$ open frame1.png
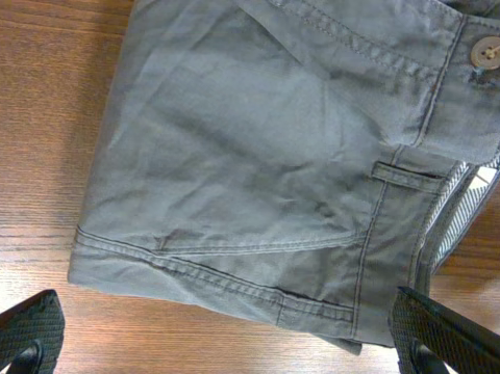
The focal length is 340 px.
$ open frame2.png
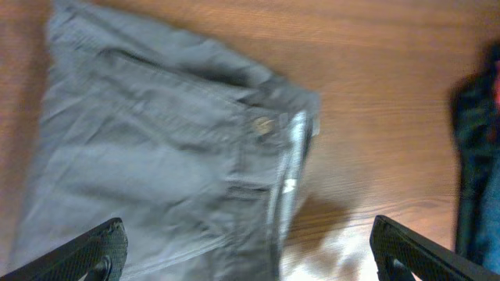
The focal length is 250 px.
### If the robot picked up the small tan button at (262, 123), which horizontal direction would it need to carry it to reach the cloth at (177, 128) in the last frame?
left

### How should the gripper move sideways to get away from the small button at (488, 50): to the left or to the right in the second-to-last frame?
left

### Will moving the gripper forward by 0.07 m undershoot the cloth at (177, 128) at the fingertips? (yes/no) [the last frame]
yes

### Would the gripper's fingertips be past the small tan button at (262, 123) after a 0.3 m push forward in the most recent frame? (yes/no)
yes

